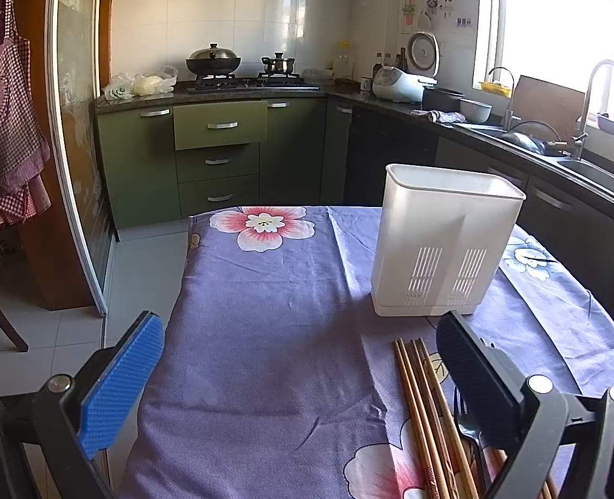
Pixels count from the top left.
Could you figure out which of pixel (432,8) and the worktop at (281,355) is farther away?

Pixel (432,8), by depth.

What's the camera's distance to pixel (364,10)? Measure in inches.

About 75.1 in from the camera.

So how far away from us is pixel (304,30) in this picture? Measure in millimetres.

Roughly 1992 mm.

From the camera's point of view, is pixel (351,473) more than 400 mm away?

Nope.

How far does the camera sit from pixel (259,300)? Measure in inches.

14.7 in or so.

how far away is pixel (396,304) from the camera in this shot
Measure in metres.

I'd estimate 0.349 m.

